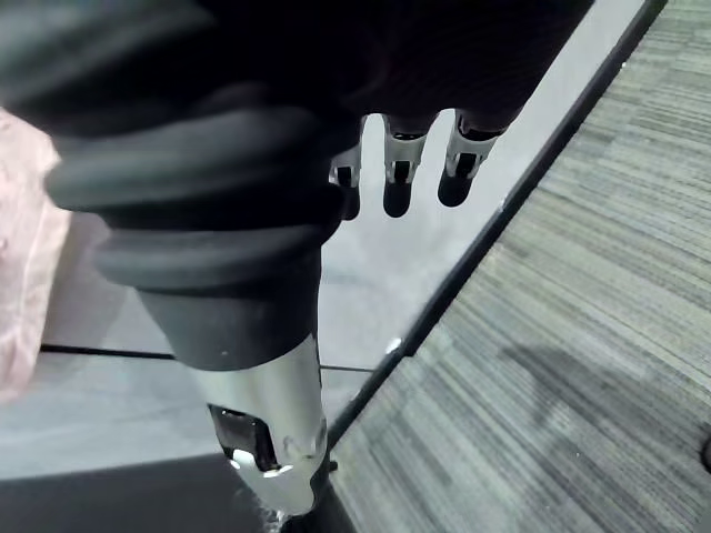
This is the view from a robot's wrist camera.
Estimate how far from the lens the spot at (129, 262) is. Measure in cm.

roughly 5.2 cm

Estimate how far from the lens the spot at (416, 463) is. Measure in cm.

roughly 66.4 cm

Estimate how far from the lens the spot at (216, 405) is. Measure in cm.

roughly 6.6 cm

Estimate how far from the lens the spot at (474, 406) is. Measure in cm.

roughly 61.4 cm

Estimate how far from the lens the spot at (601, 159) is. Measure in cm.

roughly 57.6 cm

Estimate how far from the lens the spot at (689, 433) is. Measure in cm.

roughly 42.7 cm

